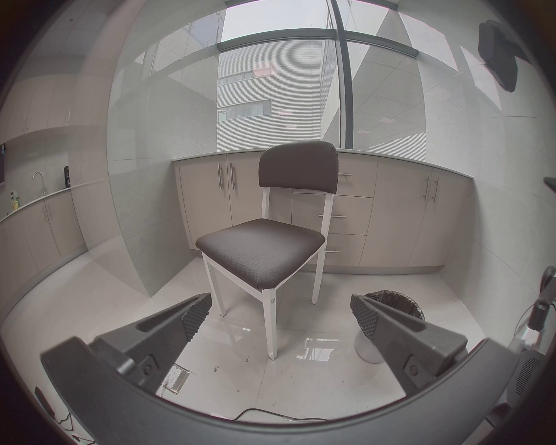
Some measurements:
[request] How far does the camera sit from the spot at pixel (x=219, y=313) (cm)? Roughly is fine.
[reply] 69 cm.
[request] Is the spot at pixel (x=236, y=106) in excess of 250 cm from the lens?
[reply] No.
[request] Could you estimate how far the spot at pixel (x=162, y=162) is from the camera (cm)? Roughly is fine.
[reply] 74 cm.
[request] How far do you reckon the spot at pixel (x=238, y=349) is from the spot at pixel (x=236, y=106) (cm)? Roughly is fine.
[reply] 171 cm.
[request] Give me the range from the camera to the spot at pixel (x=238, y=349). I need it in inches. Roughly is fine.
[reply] 20 in.
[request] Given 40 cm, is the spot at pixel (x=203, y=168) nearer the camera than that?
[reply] No.
